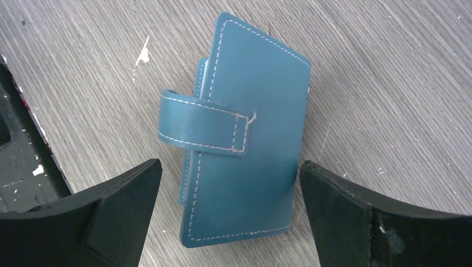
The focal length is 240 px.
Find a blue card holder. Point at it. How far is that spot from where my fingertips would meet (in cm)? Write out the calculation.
Where the fingertips would meet: at (228, 165), depth ≈ 14.9 cm
Blue card holder: at (256, 167), depth ≈ 12.0 cm
Ahead = object depth - fingertip depth = 12.0 - 14.9 = -2.9 cm
Right of the fingertips ≈ 1.5 cm
Down from the fingertips ≈ -0.3 cm
Total distance = √(ahead² + right² + down²) = √((-2.9)² + 1.5² + (-0.3)²) = 3.3 cm
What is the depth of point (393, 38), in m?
0.16
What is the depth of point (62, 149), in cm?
18.2
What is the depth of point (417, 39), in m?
0.16
